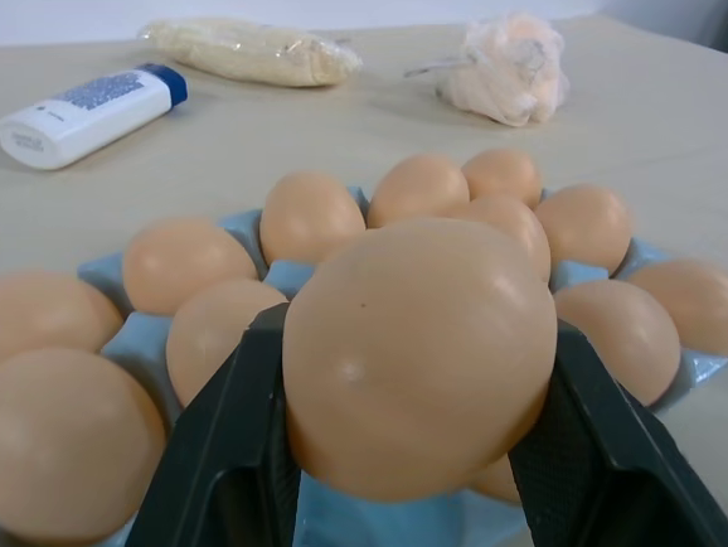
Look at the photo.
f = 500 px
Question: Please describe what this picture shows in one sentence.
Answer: A black gripper holds a brown egg above a blue tray of similar eggs on a pale tabletop, with a white bottle and two plastic-wrapped items in the background.

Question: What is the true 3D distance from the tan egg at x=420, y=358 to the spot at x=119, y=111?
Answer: 0.334 meters

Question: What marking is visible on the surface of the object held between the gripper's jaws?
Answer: A small dark speck

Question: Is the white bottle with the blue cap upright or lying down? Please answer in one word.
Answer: Lying

